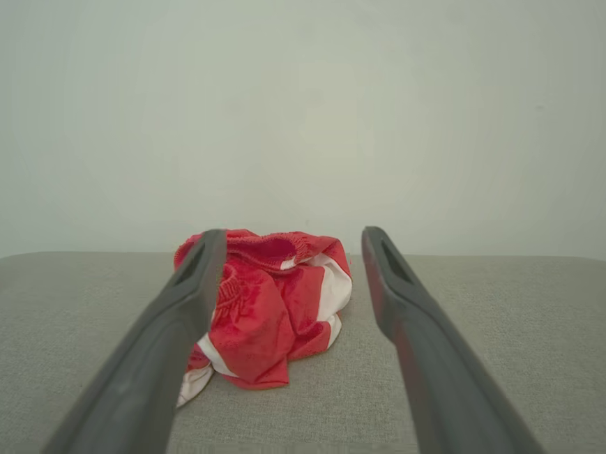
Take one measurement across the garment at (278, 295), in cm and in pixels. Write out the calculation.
Physical size ≈ 14.2 cm
Edge pixels: (251, 388), (298, 232)
Apparent size = √((298 − 251)² + (388 − 232)²) = 163 px
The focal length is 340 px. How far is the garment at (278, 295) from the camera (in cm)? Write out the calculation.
Distance = focal length × physical size ÷ apparent size = 340 × 14.2 ÷ 163 = 29.6 cm
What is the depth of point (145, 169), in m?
0.708
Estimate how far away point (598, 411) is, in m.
0.244
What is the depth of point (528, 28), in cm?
52.5
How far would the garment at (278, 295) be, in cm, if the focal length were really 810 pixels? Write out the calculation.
Distance = focal length × physical size ÷ apparent size = 810 × 14.2 ÷ 163 = 70.6 cm
